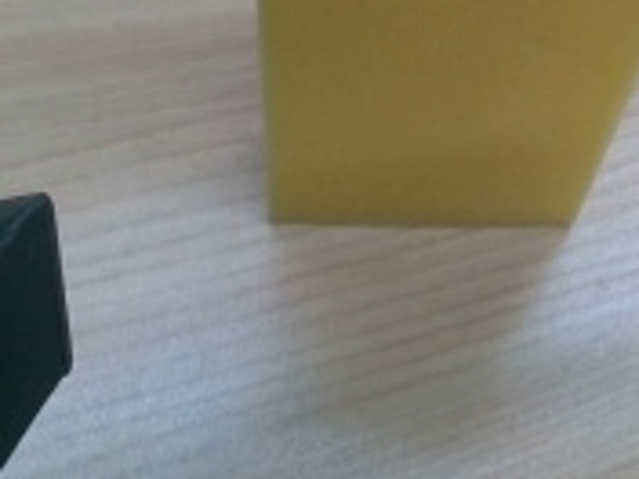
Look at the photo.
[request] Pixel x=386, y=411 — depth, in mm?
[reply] 156
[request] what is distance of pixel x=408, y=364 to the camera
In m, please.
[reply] 0.161
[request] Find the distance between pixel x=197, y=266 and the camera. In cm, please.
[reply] 17.2
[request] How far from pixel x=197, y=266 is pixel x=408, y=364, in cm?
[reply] 4.9
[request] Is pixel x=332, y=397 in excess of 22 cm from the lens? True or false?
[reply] False.
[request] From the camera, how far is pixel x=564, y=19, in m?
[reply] 0.129
